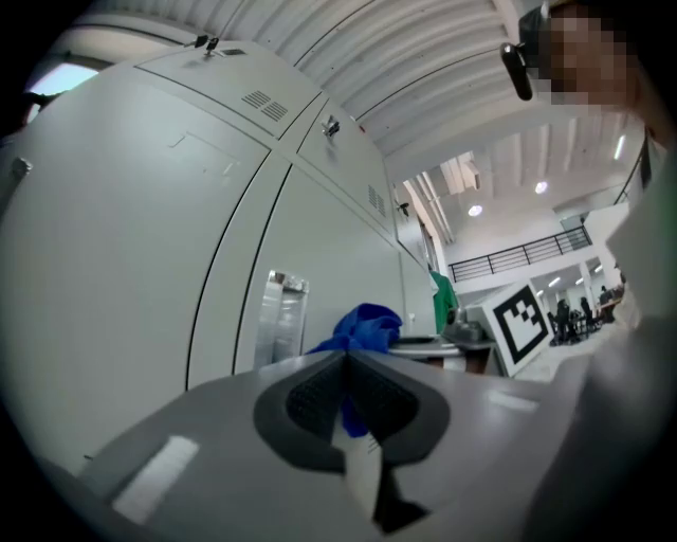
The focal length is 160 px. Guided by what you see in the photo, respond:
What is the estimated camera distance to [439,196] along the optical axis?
3795 mm

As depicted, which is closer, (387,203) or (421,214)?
(387,203)

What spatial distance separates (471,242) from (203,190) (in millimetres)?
6433

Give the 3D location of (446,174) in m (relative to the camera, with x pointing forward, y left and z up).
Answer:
(3.345, -2.814, 2.560)

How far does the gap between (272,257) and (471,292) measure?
6137mm

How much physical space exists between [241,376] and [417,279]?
450mm

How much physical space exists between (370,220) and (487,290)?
6108 mm

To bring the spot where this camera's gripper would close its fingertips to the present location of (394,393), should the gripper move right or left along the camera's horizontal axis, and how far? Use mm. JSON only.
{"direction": "right", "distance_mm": 17}

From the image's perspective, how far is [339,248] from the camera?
0.21 meters

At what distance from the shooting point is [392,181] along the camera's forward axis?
0.51m

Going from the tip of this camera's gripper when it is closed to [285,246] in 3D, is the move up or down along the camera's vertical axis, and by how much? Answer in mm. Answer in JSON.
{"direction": "up", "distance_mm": 78}

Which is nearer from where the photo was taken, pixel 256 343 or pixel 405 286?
pixel 256 343

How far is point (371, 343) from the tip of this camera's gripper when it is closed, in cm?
2.3

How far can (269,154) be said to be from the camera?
15.5 cm

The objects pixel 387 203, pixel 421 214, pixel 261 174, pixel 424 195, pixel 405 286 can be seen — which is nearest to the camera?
pixel 261 174

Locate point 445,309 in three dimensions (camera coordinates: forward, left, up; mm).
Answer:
(1054, -797, -289)

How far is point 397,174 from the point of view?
1.37m

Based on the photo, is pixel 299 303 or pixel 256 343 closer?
pixel 256 343

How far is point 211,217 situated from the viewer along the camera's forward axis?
0.10m

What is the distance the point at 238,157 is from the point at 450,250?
637.7 centimetres

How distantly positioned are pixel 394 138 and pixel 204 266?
182.3 cm

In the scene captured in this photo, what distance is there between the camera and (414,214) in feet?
2.05

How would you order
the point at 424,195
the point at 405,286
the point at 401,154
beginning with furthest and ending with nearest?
the point at 424,195, the point at 401,154, the point at 405,286

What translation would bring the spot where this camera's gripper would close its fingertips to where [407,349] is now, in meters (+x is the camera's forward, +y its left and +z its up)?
(0.014, -0.051, -0.015)

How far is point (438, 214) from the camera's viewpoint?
167.50 inches

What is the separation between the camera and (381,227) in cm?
32.6

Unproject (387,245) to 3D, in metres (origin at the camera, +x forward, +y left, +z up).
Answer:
(0.326, -0.101, 0.055)
